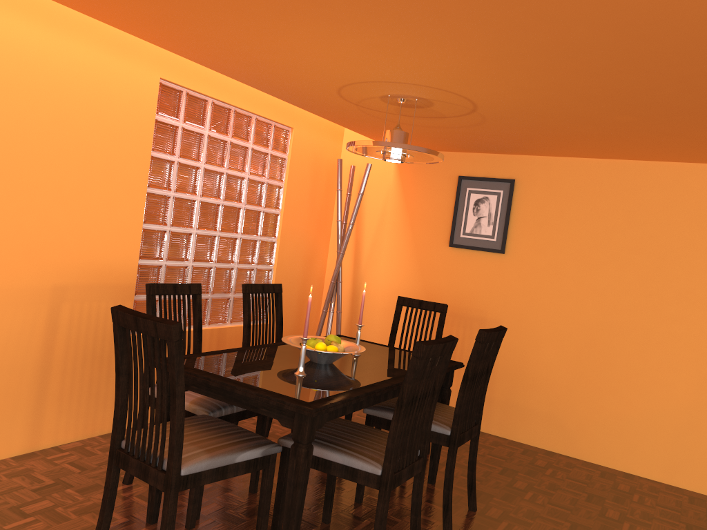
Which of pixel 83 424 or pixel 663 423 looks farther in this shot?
pixel 663 423

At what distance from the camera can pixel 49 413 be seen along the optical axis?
265cm

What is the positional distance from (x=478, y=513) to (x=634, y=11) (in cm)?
200

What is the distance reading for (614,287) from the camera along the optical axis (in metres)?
3.43

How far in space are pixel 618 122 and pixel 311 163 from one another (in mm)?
2030

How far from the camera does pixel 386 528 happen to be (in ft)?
7.67

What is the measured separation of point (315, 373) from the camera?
2217mm

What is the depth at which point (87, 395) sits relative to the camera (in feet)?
9.19

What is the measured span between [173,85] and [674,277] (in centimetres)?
278

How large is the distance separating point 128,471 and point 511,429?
100 inches

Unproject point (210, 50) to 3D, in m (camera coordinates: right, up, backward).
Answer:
(-0.54, 0.81, -2.33)

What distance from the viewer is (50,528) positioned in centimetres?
202

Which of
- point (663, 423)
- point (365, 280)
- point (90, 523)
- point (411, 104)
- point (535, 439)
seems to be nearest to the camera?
point (90, 523)

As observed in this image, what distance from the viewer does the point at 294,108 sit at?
12.5ft

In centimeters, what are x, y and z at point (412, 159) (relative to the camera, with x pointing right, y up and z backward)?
(27, 48, -279)

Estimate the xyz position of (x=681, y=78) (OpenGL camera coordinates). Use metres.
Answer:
(1.03, 0.59, -1.93)

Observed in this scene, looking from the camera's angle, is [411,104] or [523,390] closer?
[411,104]

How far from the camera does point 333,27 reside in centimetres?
189

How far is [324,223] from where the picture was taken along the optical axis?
4.29m

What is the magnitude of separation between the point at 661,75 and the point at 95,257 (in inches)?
92.2

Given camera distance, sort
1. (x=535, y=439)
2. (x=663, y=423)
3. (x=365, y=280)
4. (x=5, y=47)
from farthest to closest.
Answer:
1. (x=365, y=280)
2. (x=535, y=439)
3. (x=663, y=423)
4. (x=5, y=47)

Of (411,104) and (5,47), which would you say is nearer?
(5,47)

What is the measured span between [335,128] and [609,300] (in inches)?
82.7
